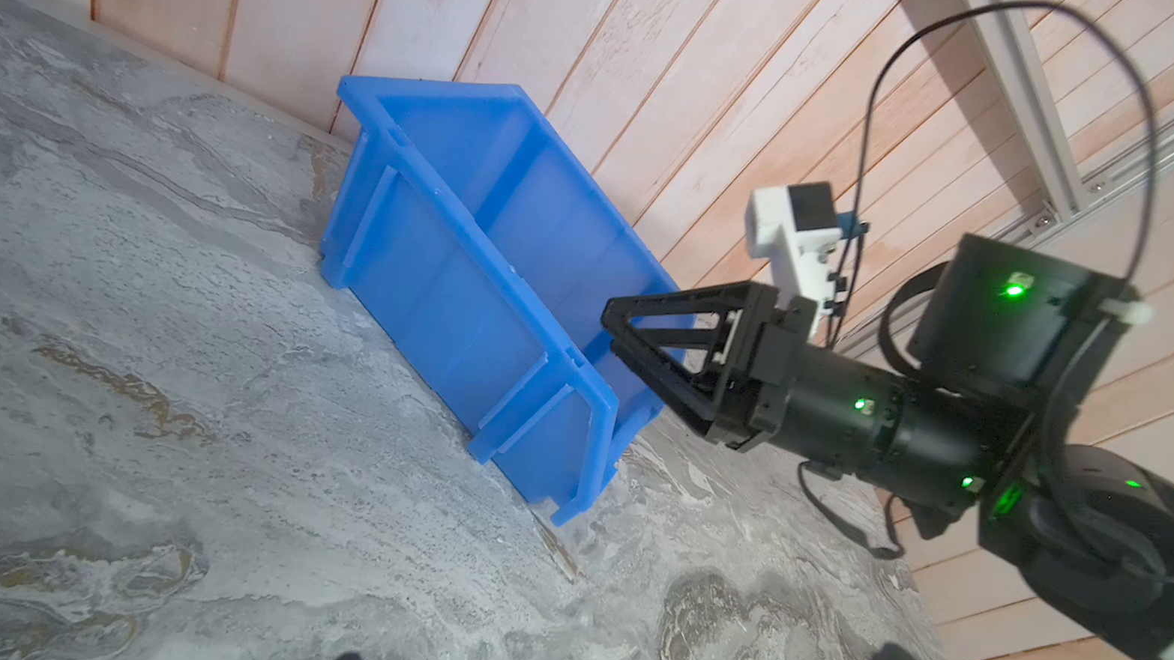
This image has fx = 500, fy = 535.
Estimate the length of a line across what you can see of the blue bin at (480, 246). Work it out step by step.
Real size ≈ 17.1 cm
Opposite edges: (399, 349), (596, 185)
Apparent size = √((596 − 399)² + (349 − 185)²) = 256 px
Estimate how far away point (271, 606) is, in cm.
21.8
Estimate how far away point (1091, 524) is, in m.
0.199
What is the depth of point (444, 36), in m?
0.369
